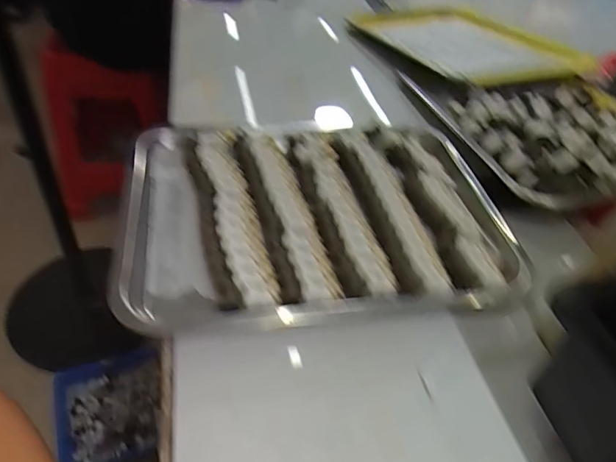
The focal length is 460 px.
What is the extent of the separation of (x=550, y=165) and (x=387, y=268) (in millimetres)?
218

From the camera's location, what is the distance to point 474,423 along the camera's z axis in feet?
1.00

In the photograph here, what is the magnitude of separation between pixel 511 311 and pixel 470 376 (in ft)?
0.25

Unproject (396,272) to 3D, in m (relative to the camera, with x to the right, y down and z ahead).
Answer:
(0.074, 0.035, 0.388)

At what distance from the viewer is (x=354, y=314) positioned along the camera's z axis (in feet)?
1.14

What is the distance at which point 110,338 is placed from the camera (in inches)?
53.17

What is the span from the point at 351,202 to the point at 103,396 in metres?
0.90

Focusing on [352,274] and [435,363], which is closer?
[435,363]

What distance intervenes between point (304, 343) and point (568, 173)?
32.5 cm

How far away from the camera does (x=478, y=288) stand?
1.246ft

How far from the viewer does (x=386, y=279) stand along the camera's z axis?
38.1cm

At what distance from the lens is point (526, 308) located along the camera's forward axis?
38.4 cm

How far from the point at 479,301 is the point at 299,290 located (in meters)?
0.15

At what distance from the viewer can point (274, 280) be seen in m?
0.37

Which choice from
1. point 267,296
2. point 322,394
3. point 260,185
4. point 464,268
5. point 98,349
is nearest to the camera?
point 322,394

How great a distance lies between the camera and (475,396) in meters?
0.32

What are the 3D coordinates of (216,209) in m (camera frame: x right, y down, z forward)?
(-0.080, -0.019, 0.401)

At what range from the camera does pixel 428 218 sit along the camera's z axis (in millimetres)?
445

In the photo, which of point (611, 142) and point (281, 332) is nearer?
point (281, 332)

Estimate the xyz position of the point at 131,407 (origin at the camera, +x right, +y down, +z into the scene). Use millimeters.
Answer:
(-403, 402, 1042)

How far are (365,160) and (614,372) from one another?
0.28 meters

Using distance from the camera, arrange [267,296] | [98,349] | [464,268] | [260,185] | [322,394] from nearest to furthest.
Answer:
[322,394], [267,296], [464,268], [260,185], [98,349]
